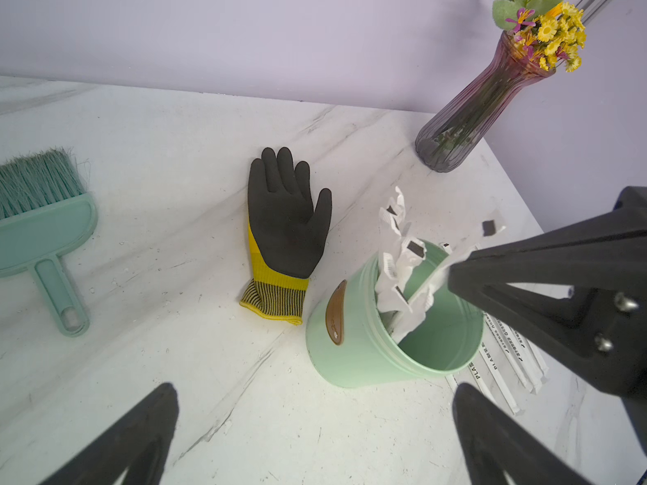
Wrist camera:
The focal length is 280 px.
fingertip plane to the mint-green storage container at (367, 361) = 10 cm
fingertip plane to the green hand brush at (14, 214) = 19 cm
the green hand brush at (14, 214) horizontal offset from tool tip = Left by 30 cm
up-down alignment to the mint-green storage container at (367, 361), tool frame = Down by 9 cm
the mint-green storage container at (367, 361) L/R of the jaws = Right
